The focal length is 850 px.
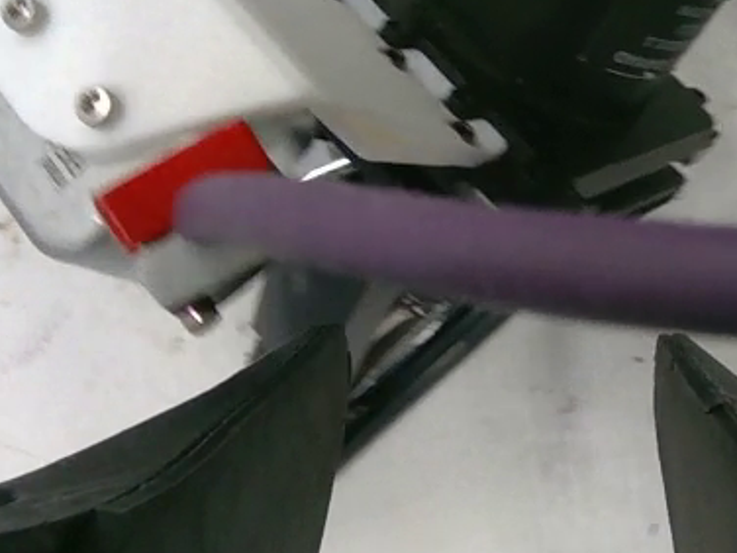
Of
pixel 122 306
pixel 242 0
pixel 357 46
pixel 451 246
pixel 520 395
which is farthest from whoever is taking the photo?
pixel 122 306

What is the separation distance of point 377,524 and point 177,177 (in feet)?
0.76

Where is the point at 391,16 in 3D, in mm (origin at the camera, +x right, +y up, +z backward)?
(5, 50, -164)

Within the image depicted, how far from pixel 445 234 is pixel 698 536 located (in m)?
0.06

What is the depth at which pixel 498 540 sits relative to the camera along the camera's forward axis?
305 millimetres

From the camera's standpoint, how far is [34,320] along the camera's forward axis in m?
0.36

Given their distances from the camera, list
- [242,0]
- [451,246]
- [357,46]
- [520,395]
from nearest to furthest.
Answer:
[451,246]
[242,0]
[357,46]
[520,395]

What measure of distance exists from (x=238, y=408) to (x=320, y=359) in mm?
27

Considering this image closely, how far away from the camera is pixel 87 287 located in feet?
1.15

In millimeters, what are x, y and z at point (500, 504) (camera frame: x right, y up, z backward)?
(48, -82, -304)

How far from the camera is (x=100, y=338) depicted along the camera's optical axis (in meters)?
0.35

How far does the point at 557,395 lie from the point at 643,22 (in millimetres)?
170

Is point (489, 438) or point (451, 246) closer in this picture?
point (451, 246)

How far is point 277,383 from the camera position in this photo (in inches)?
4.57

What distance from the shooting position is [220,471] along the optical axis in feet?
0.30

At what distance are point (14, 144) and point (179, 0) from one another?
0.03 metres

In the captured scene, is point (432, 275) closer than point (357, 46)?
Yes

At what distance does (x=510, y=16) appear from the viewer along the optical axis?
15.7cm

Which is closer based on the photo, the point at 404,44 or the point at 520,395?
the point at 404,44

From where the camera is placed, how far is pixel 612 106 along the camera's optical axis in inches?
6.71

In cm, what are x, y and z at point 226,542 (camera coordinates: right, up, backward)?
(-1.4, -2.8, -9.5)

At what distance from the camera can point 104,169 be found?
0.12 m

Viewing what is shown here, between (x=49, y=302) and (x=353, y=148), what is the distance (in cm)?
25.6
